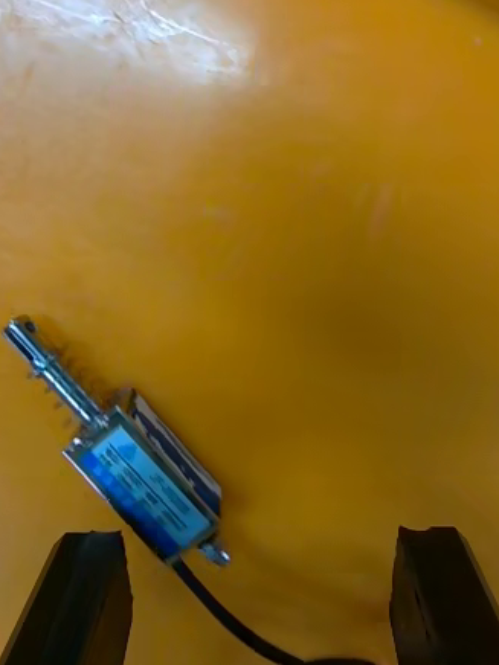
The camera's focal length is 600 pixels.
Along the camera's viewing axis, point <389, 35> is 11 centimeters out.
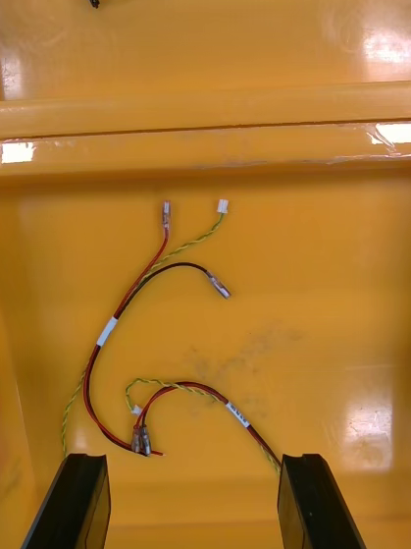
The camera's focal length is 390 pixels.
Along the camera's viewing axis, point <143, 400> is 27 centimeters out.
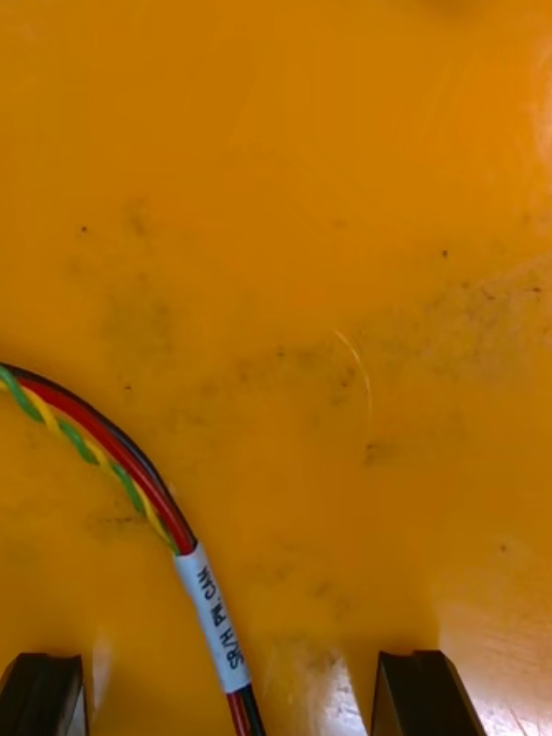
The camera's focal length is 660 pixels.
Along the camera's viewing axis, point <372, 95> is 8 centimeters out.
